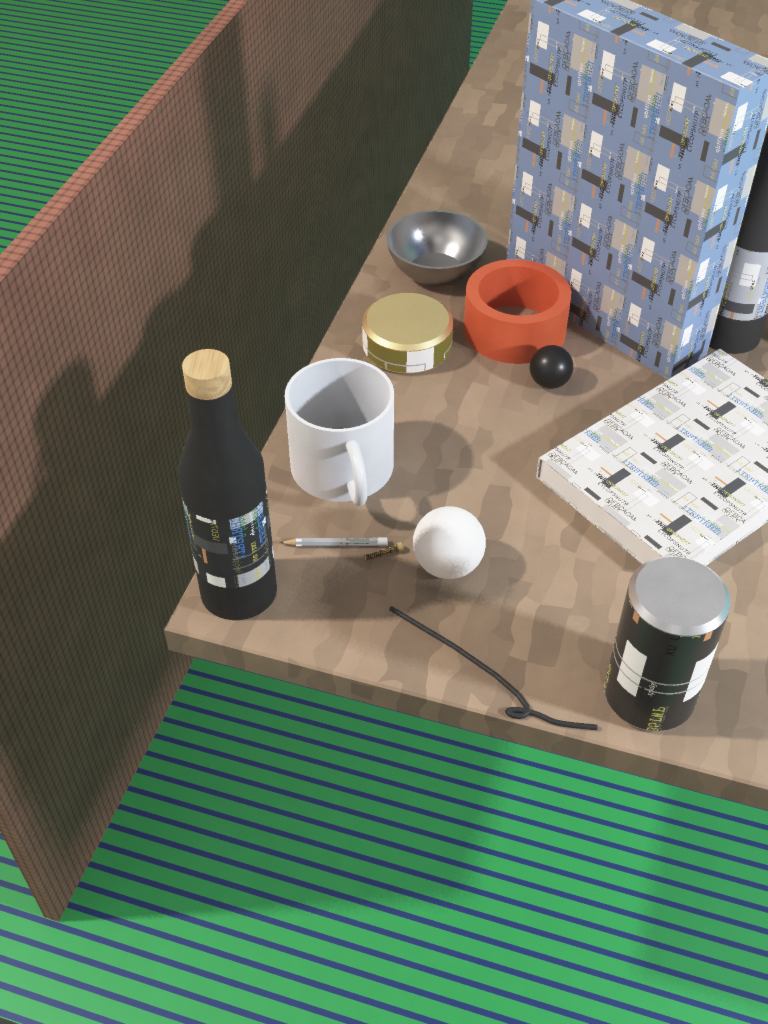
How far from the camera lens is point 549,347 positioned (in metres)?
1.06

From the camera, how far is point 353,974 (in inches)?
55.21

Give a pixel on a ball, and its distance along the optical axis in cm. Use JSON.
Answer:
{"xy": [551, 366], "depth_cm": 104.9}

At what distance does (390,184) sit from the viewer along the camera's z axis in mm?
2176

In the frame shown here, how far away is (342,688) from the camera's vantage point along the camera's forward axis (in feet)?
2.88

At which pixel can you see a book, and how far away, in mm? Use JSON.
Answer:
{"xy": [674, 464], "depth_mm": 977}

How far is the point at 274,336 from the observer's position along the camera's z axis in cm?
173.4

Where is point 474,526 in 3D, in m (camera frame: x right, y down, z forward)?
(0.069, 0.011, 0.897)

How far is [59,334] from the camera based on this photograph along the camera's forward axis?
3.689ft

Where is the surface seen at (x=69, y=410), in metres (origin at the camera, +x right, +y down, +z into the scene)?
(-0.316, -0.102, 1.178)

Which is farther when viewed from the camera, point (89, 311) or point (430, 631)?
point (89, 311)

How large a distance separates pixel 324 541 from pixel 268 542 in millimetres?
88

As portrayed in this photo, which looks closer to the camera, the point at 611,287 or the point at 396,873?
the point at 611,287

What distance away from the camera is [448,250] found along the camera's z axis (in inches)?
47.68

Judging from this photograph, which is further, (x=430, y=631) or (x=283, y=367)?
(x=283, y=367)

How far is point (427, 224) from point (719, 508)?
0.46 m

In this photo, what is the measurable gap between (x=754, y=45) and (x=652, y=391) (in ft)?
2.44

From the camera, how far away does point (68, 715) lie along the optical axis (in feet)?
4.39

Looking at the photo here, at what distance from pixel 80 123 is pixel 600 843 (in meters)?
2.06
